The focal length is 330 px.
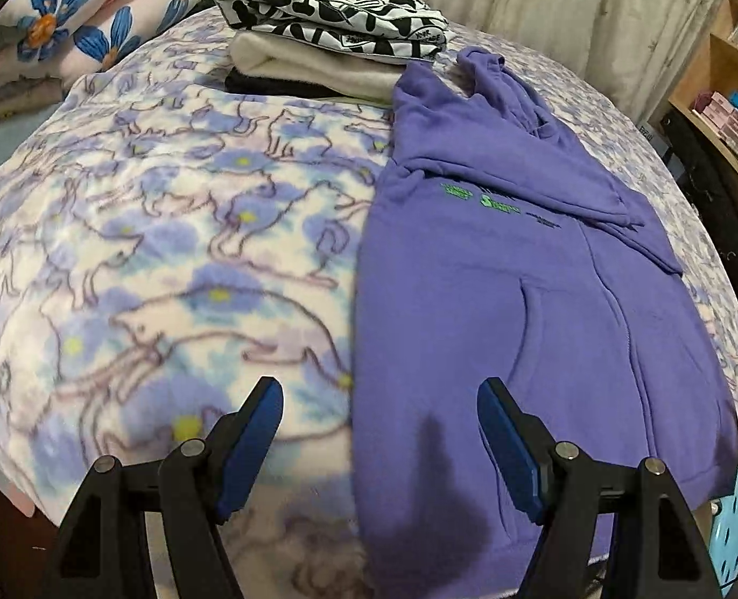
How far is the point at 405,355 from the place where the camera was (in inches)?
7.06

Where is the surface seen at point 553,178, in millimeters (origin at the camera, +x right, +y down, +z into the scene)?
(226, -149, 343)

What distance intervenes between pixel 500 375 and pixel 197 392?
0.17m

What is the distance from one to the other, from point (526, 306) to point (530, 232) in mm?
101

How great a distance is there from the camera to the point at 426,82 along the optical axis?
338mm

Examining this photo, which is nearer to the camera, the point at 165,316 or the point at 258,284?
the point at 165,316

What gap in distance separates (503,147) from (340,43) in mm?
234

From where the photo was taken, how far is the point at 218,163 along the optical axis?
256 millimetres

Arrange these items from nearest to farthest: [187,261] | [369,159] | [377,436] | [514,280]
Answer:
[377,436]
[187,261]
[514,280]
[369,159]

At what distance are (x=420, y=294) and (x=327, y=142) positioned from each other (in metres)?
0.20

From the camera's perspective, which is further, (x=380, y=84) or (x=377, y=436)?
(x=380, y=84)

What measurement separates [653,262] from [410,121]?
0.40 metres

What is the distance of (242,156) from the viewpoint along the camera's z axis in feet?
0.88

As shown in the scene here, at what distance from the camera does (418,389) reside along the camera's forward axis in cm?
16.8

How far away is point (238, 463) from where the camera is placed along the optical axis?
72 millimetres

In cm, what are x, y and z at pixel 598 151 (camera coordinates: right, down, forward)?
(48.4, -31.4, 52.5)

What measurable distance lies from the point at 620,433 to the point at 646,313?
6.98 inches

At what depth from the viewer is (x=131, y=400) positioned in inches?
4.79

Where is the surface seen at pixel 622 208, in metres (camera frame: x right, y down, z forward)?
(0.359, -0.130, 0.357)

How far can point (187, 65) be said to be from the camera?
0.36 m

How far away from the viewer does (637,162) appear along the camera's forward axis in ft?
1.96

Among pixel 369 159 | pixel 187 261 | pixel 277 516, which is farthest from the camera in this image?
pixel 369 159

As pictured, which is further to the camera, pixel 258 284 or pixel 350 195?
pixel 350 195
